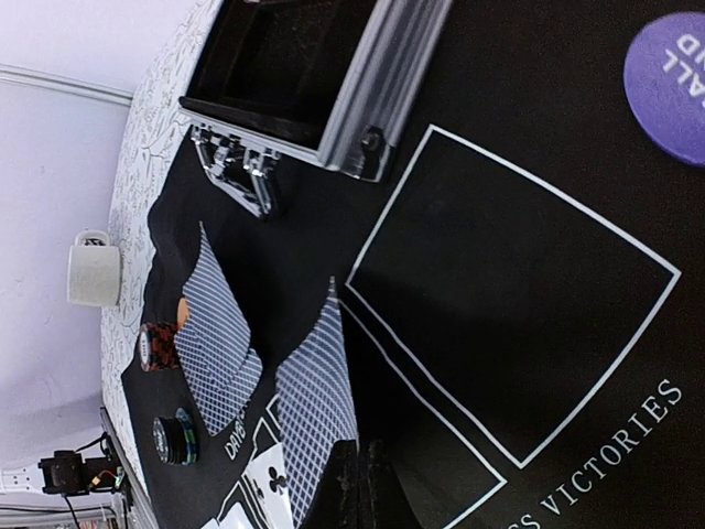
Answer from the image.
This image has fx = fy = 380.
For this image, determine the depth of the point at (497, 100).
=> Its depth is about 107mm.
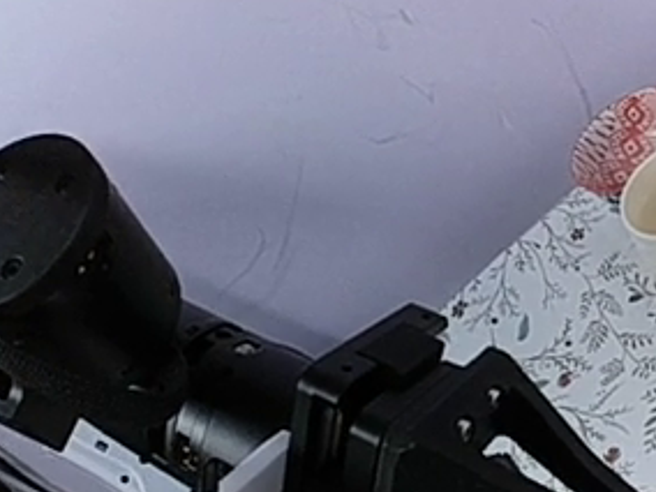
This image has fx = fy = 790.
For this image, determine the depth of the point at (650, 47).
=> Its depth is about 695mm.
